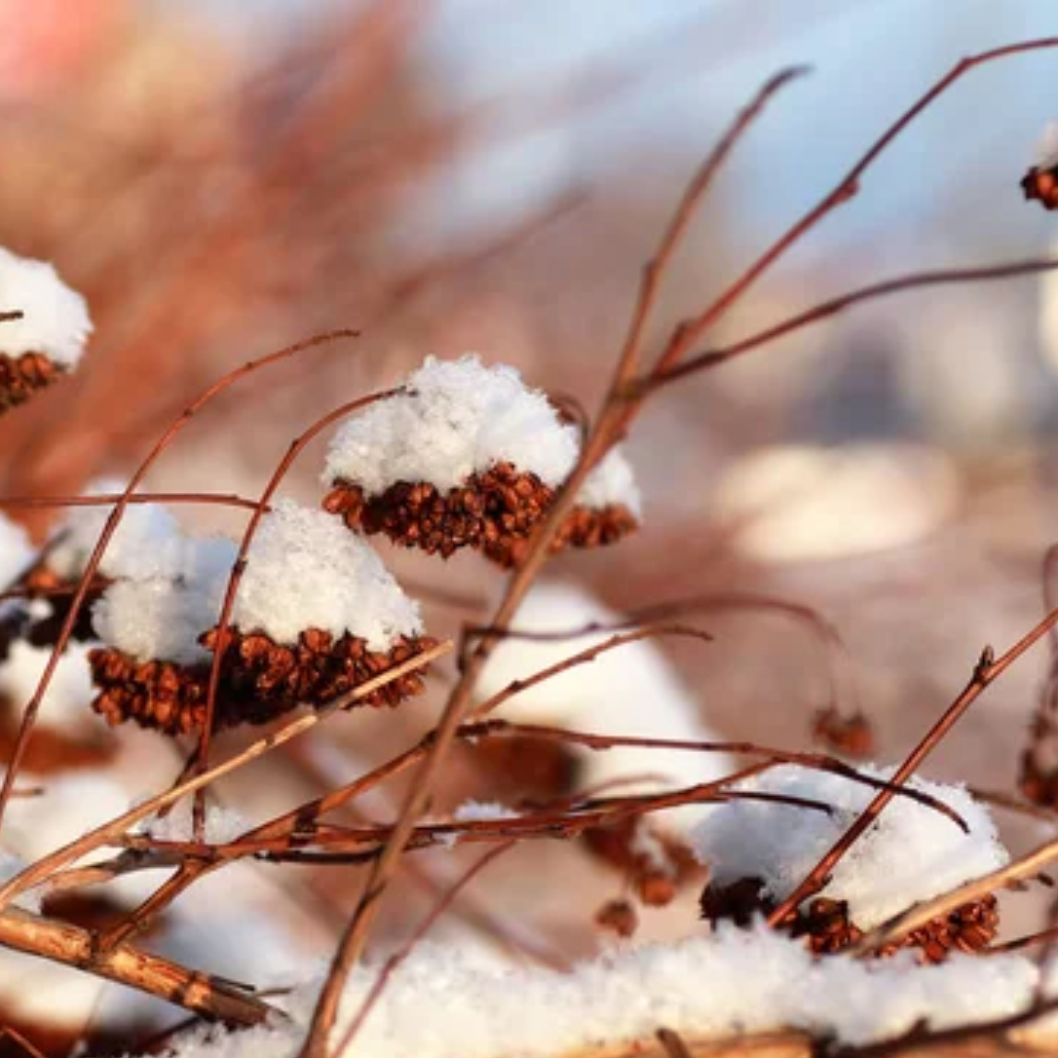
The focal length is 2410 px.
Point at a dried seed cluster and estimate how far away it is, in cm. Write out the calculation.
Pixel: (249, 679)
Edge pixels: (97, 694), (434, 644)
Size in pixels = √((434 − 97)² + (694 − 644)²) = 341 px
True size ≈ 5.2 cm
Depth = focal length × true size ÷ size in pixels = 2410 × 5.2 ÷ 341 = 36.8 cm
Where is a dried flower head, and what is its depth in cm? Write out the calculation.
Pixel: (267, 632)
Edge pixels: (89, 661), (407, 597)
Size in pixels = √((407 − 89)² + (661 − 597)²) = 324 px
True size ≈ 4.9 cm
Depth = focal length × true size ÷ size in pixels = 2410 × 4.9 ÷ 324 = 36.4 cm
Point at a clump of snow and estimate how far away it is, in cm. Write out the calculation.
Pixel: (267, 591)
Edge pixels: (94, 612), (390, 577)
Size in pixels = √((390 − 94)² + (612 − 577)²) = 298 px
True size ≈ 4.5 cm
Depth = focal length × true size ÷ size in pixels = 2410 × 4.5 ÷ 298 = 36.4 cm
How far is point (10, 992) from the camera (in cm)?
49.4
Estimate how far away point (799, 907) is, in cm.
36.9
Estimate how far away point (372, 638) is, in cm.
35.6
